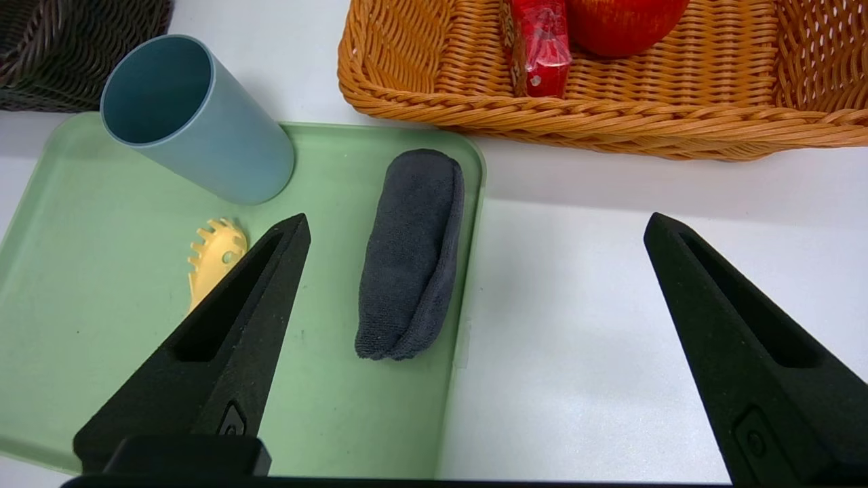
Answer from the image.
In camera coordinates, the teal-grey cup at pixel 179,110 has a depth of 0.29 meters.
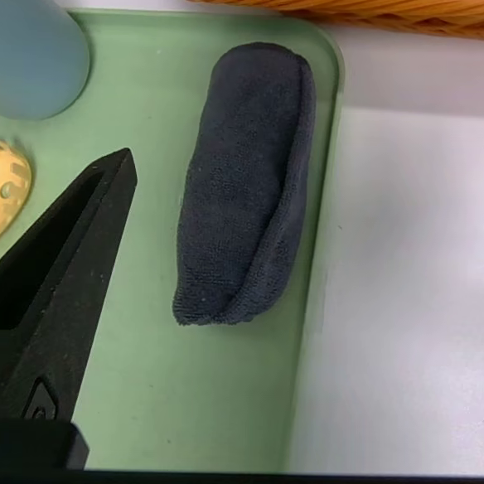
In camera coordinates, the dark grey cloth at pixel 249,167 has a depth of 0.23 meters.
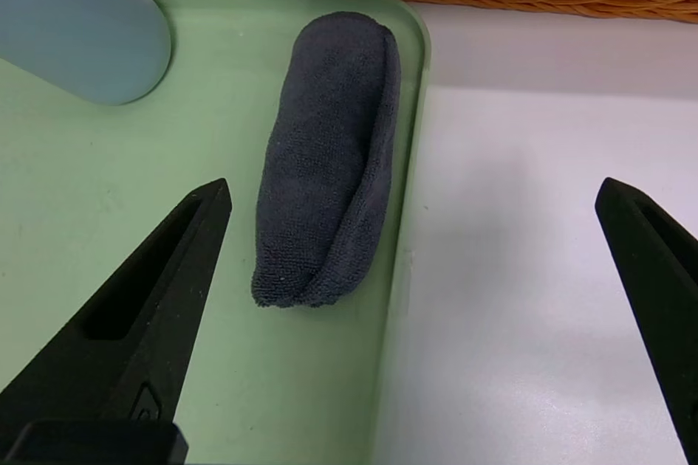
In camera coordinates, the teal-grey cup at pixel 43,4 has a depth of 0.19 meters.
